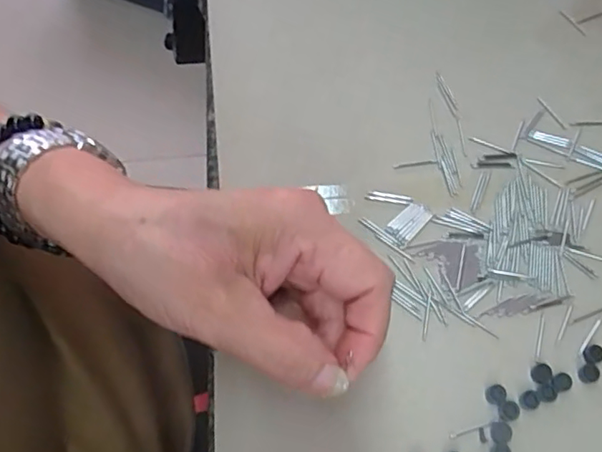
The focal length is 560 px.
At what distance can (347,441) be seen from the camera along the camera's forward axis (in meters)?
0.25

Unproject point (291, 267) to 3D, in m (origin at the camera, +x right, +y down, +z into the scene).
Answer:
(-0.003, 0.016, 0.211)

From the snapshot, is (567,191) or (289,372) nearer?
(289,372)

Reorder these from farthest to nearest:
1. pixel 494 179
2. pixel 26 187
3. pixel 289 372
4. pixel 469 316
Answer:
1. pixel 494 179
2. pixel 469 316
3. pixel 26 187
4. pixel 289 372

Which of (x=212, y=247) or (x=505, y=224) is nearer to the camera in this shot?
(x=212, y=247)

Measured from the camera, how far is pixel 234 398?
0.867 feet

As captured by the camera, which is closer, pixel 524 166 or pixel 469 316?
pixel 469 316

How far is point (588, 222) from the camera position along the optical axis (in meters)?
0.28

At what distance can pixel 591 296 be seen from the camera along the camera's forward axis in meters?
0.27

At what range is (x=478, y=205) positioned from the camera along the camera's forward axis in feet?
0.95

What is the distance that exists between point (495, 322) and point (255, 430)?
0.12 metres

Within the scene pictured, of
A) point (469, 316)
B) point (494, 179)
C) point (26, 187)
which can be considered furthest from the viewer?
point (494, 179)

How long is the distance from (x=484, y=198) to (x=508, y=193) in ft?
0.04

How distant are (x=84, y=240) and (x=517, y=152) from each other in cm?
22.0

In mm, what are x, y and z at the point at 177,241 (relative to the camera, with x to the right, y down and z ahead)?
(-43, 6, 210)

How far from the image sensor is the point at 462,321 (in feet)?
0.88

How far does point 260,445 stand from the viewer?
10.12 inches

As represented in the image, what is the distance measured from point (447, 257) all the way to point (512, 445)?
0.309ft

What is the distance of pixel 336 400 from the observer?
0.857 ft

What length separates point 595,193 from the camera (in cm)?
28.7

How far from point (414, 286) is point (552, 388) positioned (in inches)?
3.18

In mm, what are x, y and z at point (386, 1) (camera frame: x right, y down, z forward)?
(56, -145, 365)

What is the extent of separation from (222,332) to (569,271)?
0.18m
